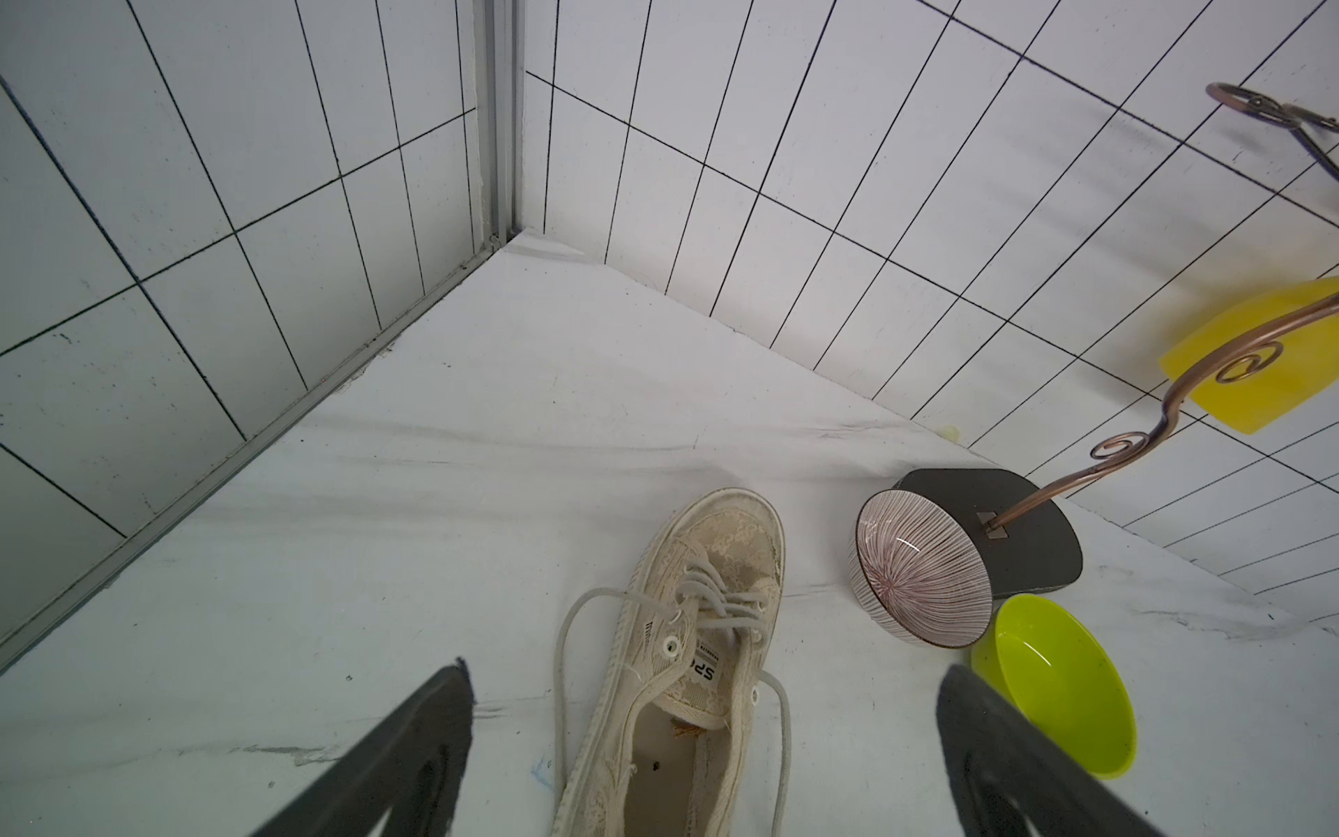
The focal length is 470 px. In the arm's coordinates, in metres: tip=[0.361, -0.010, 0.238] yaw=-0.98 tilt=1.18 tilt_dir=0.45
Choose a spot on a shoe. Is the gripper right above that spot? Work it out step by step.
Shoe: pixel (667, 649)
Spot straight below the gripper: (554, 774)
Error right in the image: about 0.037 m
Error up in the image: about 0.043 m
Image right, in the arm's axes = (cos(yaw), sin(yaw)) = (cos(-0.98), sin(-0.98)) = (0.557, -0.830)
Image up, in the arm's axes = (-sin(yaw), cos(yaw)) = (0.830, 0.557)
Move = error right * image right + error up * image up = 0.037 * (0.557, -0.830) + 0.043 * (0.830, 0.557) = (0.056, -0.007) m
New position = tip + move = (0.361, -0.010) + (0.056, -0.007) = (0.417, -0.017) m
Length of the move = sqrt(0.056^2 + (-0.007)^2) = 0.056 m
Lined up (within 0.02 m)? 0.056 >= 0.02, so no
